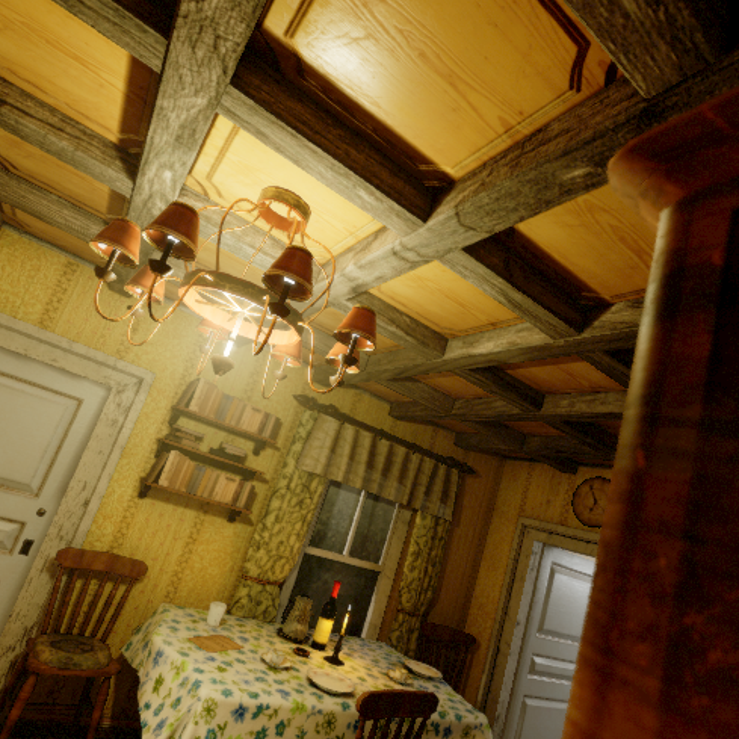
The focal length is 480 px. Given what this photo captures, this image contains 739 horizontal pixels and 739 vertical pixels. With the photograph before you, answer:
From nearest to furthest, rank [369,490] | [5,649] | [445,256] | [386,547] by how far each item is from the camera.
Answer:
[445,256], [5,649], [369,490], [386,547]

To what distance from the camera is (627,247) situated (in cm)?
159

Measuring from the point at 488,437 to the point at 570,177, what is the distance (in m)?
3.59

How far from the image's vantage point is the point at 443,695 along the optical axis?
3.22m

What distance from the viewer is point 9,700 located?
8.65 ft

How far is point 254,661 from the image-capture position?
2754 mm

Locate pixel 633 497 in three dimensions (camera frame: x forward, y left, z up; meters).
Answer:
(0.29, -0.16, -0.08)

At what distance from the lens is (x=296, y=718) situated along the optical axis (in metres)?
2.40

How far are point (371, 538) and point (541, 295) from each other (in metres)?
3.22

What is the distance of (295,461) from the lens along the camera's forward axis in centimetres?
385

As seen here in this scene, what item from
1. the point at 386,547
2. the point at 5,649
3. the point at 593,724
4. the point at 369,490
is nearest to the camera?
the point at 593,724

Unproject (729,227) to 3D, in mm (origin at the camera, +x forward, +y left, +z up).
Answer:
(316, -229, 89)

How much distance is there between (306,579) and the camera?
4047 mm

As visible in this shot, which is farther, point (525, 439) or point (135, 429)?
point (525, 439)

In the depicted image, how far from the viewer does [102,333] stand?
338 centimetres

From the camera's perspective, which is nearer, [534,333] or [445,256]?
[445,256]

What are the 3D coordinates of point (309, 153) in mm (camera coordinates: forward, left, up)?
(1457, 179, 633)

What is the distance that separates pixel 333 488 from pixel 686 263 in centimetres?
413

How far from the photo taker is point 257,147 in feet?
5.53

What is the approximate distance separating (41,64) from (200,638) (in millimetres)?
2892

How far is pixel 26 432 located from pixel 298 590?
237 centimetres

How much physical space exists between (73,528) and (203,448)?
0.98m

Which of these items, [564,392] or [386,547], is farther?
[386,547]
